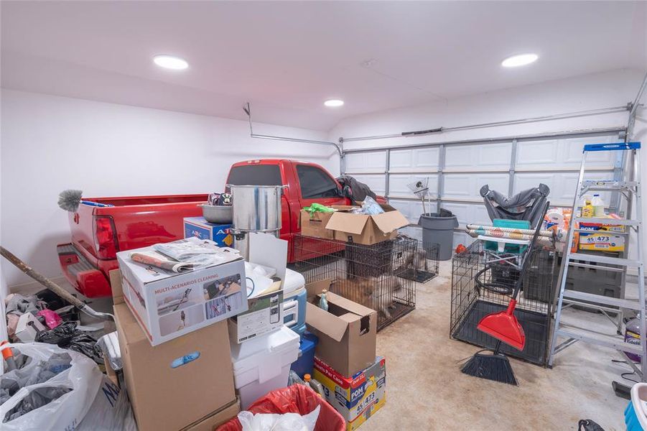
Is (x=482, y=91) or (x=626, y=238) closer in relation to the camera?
(x=626, y=238)

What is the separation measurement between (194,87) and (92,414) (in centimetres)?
391

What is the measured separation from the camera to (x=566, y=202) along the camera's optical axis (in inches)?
154

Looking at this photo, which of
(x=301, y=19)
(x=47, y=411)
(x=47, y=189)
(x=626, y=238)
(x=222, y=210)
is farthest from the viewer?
(x=47, y=189)

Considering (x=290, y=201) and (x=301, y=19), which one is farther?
(x=290, y=201)

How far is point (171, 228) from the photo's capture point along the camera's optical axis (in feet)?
7.86

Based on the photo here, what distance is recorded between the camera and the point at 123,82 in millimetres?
3430

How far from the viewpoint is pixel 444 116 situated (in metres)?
4.88

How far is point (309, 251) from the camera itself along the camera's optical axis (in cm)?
315

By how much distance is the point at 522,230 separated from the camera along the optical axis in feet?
7.50

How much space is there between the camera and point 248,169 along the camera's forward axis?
3723 millimetres

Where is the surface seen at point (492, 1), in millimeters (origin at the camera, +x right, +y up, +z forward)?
(1249, 1574, 2012)

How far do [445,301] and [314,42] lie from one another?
3.08m

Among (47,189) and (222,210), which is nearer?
(222,210)

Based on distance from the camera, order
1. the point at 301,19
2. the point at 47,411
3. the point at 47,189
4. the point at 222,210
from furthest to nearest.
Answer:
the point at 47,189, the point at 301,19, the point at 222,210, the point at 47,411

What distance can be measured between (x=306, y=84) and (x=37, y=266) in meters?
4.03

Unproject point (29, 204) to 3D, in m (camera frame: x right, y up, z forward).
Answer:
(-3.45, 0.13, 3.21)

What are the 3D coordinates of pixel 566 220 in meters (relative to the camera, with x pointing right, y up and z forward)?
(2.58, -0.06, 2.90)

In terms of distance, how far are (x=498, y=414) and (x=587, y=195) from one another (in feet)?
8.36

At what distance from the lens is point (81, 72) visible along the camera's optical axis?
3.11 meters

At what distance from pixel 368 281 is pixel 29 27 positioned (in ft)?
11.7

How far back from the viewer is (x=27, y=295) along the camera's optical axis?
2.95 meters

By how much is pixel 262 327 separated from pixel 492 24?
2958 millimetres
